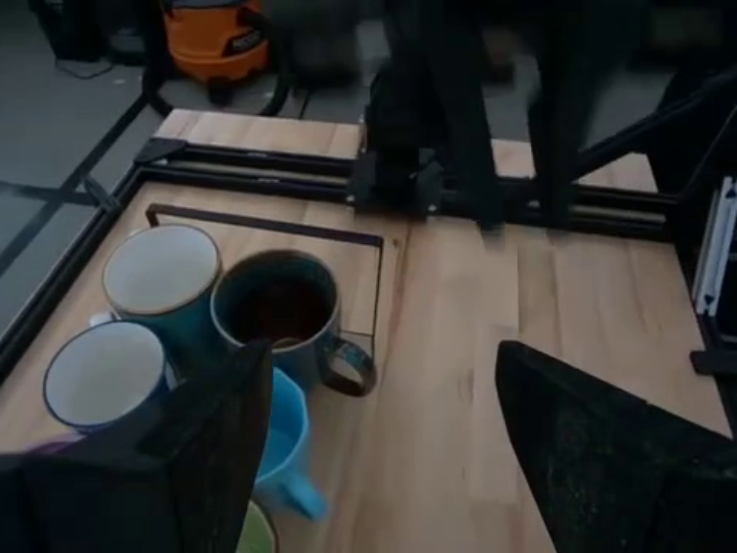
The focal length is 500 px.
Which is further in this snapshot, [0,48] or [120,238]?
[0,48]

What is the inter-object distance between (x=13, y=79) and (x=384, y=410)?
11.586 ft

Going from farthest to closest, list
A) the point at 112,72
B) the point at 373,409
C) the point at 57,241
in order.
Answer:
the point at 112,72, the point at 57,241, the point at 373,409

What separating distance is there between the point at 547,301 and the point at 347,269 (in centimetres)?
24.3

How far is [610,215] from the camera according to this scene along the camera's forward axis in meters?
0.69

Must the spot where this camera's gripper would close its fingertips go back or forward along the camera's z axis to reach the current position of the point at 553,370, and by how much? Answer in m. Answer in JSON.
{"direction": "back", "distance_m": 0.021}

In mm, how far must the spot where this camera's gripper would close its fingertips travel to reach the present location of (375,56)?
152

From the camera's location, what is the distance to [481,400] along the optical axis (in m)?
0.50

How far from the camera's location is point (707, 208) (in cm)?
61.4

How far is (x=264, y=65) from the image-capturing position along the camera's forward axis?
2792mm

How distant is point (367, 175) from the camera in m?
0.67

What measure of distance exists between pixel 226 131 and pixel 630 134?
0.59m

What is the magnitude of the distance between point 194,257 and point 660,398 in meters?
0.48

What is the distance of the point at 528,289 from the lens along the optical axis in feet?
2.01

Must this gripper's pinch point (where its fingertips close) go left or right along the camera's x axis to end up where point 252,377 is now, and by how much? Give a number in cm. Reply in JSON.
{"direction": "left", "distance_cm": 2.6}

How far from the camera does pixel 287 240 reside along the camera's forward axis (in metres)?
0.66

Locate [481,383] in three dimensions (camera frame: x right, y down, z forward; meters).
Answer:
(0.114, 0.109, 0.509)

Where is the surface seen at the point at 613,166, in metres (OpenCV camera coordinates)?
(0.364, -0.163, 0.753)

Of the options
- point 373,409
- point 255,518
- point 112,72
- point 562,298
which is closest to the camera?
point 255,518

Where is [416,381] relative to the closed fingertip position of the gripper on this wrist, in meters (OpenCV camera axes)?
(0.043, 0.087, 0.400)

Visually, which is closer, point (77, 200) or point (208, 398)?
point (208, 398)

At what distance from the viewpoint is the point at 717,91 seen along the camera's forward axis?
51.2cm

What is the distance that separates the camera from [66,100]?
2.77m

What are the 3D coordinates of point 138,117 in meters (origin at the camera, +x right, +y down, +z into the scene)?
(-1.250, -0.865, 2.653)

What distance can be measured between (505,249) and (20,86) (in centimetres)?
334.6

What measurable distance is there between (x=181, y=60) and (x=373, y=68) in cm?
291.2

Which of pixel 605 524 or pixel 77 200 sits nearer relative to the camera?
pixel 605 524
